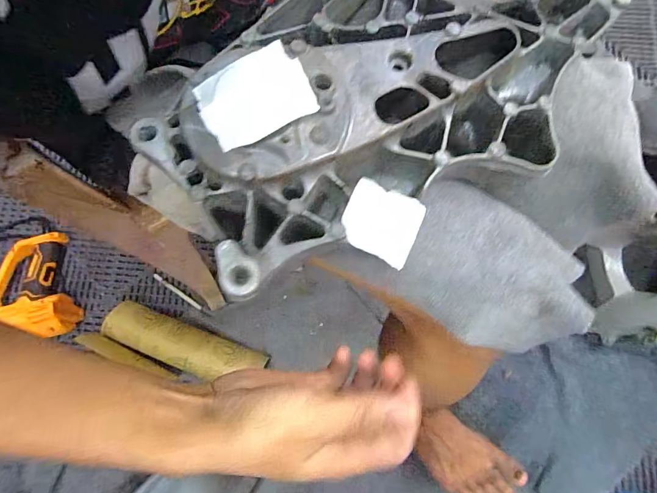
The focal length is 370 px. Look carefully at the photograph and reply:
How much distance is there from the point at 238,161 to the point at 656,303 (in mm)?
708

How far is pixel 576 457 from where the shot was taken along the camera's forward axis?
64.6cm

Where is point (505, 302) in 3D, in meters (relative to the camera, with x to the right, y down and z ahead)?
(0.123, 0.039, 0.260)

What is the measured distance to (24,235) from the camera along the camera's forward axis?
750 mm

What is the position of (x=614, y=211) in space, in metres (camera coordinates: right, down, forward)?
(0.232, -0.028, 0.303)

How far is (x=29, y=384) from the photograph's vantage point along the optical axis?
207 millimetres

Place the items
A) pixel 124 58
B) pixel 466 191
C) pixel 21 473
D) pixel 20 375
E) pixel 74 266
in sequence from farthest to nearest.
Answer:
pixel 74 266, pixel 21 473, pixel 466 191, pixel 124 58, pixel 20 375

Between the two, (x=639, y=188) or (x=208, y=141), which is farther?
(x=639, y=188)

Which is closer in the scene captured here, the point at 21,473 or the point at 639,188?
the point at 639,188

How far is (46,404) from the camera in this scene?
20.5cm

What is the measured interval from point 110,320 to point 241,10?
572mm

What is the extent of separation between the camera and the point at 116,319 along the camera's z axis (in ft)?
2.141

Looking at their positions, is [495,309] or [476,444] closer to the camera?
[495,309]

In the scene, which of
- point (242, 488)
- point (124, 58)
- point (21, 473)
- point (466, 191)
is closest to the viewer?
point (124, 58)

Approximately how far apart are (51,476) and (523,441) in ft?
2.671

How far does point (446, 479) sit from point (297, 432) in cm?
49.7

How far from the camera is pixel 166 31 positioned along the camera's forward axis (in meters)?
0.266

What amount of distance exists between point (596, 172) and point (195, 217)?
341 mm

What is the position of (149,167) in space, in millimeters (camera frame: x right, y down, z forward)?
(-151, -67, 316)

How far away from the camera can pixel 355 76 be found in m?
0.246

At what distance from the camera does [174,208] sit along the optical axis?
34.5 cm

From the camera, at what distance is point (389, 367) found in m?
0.256

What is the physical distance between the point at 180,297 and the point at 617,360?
2.694ft
